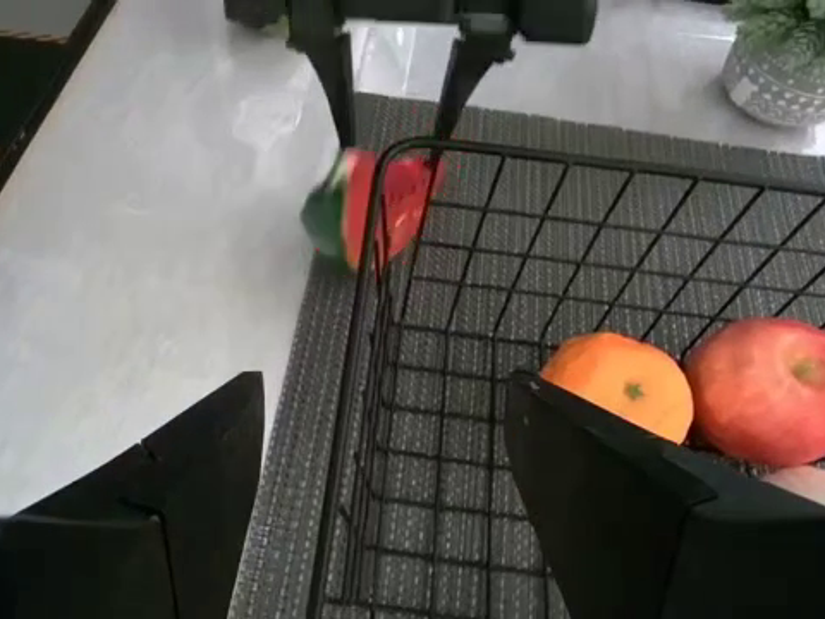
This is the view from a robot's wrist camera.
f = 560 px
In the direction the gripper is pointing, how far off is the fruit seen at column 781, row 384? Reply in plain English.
13.5 cm forward.
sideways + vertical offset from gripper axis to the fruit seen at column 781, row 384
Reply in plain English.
It's 19.5 cm to the right and 7.1 cm down in the gripper's frame.
